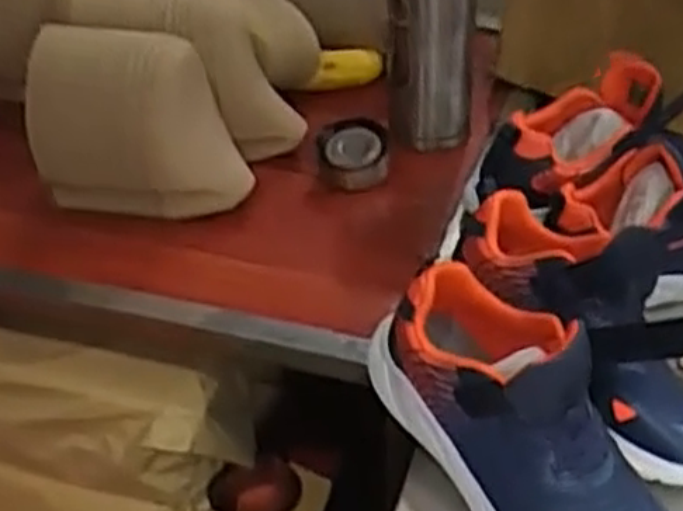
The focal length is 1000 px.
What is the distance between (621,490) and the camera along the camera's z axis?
0.611 metres

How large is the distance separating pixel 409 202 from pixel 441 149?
0.068 m

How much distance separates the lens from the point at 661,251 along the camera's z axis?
0.637 metres

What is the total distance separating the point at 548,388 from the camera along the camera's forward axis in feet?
1.906

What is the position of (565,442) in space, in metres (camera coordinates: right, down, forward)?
(0.139, 0.116, 0.600)

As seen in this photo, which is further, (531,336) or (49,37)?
(49,37)

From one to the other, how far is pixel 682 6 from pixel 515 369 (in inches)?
21.64

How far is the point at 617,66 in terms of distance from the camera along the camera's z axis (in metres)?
0.836

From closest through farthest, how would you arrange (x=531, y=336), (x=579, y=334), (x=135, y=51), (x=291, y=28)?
(x=579, y=334), (x=531, y=336), (x=135, y=51), (x=291, y=28)

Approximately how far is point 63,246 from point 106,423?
6.15 inches

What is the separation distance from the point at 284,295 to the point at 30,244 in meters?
0.232

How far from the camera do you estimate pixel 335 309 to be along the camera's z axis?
81.9 centimetres

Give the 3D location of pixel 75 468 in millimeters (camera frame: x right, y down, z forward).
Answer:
(-239, 194, 917)

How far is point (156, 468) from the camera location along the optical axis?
0.877 m

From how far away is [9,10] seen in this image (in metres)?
0.986

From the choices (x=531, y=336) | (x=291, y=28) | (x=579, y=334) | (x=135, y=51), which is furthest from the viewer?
(x=291, y=28)

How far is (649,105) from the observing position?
33.15 inches

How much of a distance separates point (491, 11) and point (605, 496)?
2.685 feet

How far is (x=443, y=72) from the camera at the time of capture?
0.892 m

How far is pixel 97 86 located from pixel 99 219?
4.81 inches

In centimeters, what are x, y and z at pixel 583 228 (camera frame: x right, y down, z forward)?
(18.8, -2.1, 76.1)

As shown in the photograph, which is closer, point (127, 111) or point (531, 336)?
point (531, 336)
